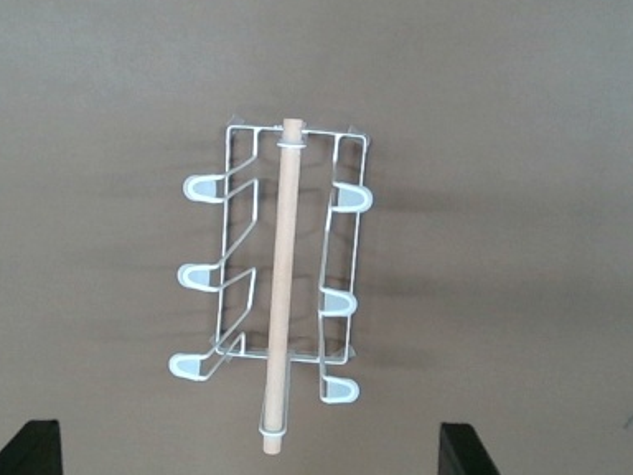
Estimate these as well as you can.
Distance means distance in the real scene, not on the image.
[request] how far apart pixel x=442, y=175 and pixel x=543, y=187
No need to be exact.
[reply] 0.10 meters
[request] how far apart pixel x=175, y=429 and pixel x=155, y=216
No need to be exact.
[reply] 0.23 meters
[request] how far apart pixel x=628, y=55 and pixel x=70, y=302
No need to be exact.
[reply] 0.59 meters
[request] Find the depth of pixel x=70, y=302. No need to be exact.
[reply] 0.64 meters
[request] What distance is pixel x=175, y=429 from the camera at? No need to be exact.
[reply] 0.67 meters
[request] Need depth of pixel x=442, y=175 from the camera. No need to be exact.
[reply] 0.62 meters
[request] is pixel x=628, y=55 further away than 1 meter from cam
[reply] no
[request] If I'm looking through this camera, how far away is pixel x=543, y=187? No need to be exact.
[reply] 0.62 meters
